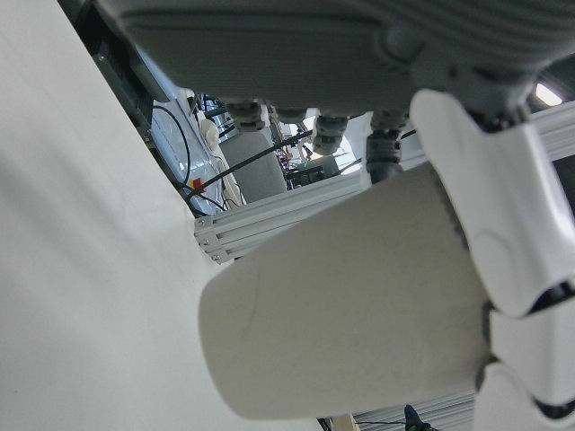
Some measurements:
How far from the camera would you say the point at (231, 75) is? Answer: 3.4 inches.
I'm trying to tell which is farther from the camera, the point at (437, 99) or the point at (269, 282). Answer: The point at (269, 282).
Out of the point at (515, 42) and the point at (133, 320), which one is the farther away? Answer: The point at (133, 320).
what is distance between the point at (188, 235) and the point at (231, 75) Answer: 18.7 inches.
What's the straight distance from the point at (515, 42) over to the point at (369, 224)? Answer: 2.2 inches.
